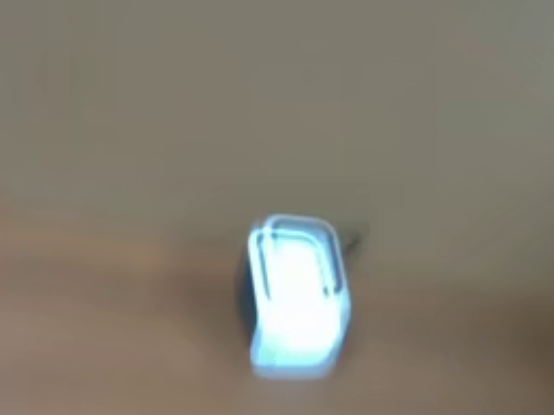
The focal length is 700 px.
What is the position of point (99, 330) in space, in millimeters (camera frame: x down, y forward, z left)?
(115, 675, 167)

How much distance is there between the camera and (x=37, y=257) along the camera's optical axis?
0.728 metres

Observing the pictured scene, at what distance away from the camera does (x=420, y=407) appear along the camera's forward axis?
0.727 meters

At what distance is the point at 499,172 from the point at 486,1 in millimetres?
220

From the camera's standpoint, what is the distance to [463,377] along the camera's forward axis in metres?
0.785

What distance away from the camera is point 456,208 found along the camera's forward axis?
2.738 feet

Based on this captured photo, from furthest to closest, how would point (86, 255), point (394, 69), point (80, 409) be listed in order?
point (86, 255) → point (394, 69) → point (80, 409)

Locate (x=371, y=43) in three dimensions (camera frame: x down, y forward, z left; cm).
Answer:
(-16.5, 68.7, -9.5)

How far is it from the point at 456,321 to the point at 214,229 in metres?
0.322

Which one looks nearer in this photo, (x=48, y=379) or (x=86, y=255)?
(x=48, y=379)

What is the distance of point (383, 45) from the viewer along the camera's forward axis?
2.265 ft

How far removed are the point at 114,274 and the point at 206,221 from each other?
0.119 m

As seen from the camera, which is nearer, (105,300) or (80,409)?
(80,409)

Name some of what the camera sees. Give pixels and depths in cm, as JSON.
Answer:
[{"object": "scanner", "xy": [300, 296], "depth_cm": 69.9}]

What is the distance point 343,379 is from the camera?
724mm

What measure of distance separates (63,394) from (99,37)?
1.049 feet

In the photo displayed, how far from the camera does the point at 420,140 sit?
767mm

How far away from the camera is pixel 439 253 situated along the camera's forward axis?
2.882 feet
